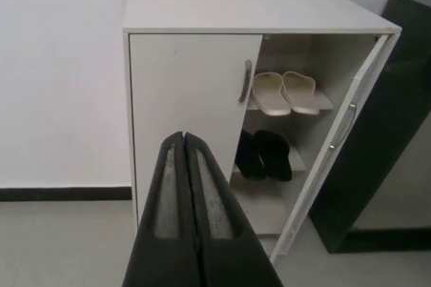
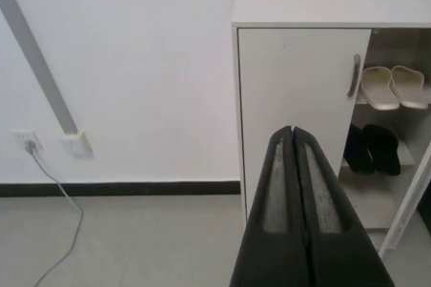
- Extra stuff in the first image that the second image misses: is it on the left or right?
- right
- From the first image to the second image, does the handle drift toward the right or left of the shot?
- right
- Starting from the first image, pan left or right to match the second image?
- left
